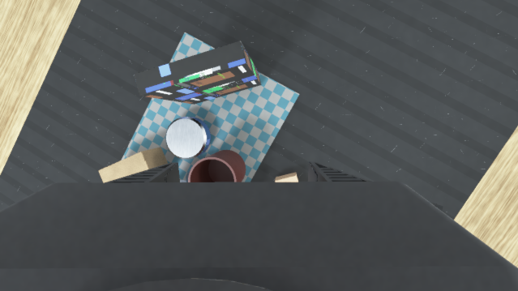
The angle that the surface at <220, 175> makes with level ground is 0°.
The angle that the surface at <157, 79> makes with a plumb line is 90°.
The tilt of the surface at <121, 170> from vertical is 90°.
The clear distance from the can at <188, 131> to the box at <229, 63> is 26 millimeters.
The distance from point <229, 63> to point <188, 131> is 212 millimeters.
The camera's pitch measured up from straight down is 9°.
